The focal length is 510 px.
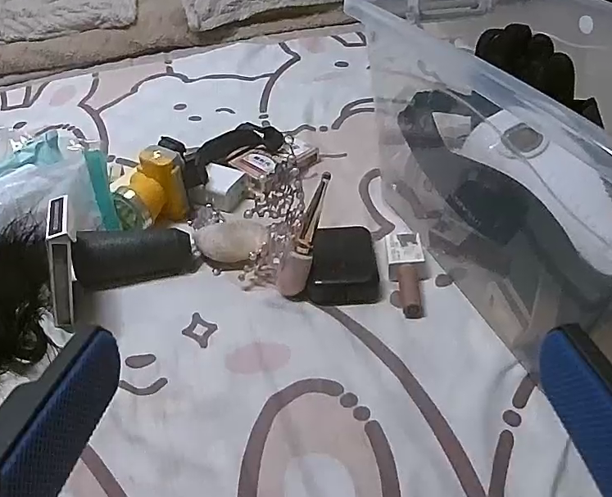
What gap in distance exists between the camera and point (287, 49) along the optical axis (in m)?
0.807

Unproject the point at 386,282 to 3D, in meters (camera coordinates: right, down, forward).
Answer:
(0.067, 0.029, 0.418)

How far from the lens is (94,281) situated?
41.0 cm

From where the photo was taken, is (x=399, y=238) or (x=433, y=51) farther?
(x=399, y=238)

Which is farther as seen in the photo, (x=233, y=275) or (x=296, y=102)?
(x=296, y=102)

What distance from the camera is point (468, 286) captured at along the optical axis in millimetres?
395

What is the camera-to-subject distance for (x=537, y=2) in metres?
0.461

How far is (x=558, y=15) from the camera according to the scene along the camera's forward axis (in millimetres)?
452

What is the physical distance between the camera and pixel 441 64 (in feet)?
0.939

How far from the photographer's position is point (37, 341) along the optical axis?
355 millimetres

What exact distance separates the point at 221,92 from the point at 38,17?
44.1cm

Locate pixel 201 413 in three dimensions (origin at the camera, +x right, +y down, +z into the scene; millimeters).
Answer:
(-70, 113, 323)

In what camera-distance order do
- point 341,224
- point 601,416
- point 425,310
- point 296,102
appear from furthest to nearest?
point 296,102 → point 341,224 → point 425,310 → point 601,416

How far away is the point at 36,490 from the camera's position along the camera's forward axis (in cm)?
7.3

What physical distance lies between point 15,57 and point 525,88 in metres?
0.887

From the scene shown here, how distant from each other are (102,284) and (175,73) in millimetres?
469

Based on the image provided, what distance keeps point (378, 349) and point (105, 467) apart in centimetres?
20.9

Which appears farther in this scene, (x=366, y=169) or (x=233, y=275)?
(x=366, y=169)

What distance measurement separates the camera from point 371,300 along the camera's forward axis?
1.319 feet

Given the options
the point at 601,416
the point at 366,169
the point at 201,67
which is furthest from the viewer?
the point at 201,67

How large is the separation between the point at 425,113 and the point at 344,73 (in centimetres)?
42.0

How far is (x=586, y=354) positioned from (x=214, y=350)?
1.006 ft

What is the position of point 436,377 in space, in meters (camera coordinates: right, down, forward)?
(0.090, 0.092, 0.338)
